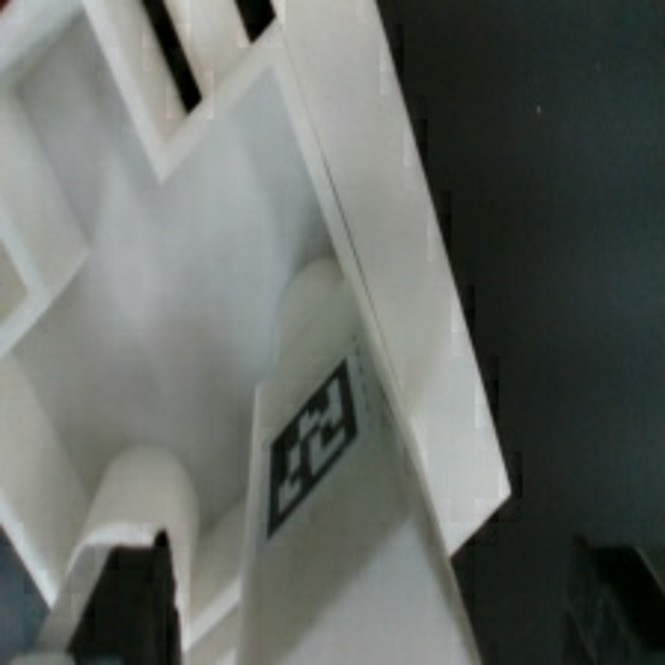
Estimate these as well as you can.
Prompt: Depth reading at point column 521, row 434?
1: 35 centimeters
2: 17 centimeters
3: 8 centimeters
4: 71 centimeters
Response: 2

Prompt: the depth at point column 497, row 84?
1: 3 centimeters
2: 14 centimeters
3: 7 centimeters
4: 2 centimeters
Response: 2

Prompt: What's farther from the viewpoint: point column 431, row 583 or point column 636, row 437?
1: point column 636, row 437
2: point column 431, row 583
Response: 1

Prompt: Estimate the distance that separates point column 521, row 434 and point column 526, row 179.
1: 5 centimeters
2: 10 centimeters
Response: 1

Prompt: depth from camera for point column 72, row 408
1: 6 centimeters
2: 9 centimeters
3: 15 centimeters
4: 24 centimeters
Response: 3

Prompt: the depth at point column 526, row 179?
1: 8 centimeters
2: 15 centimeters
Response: 2

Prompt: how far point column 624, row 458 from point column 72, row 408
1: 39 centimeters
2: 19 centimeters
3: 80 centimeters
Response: 2

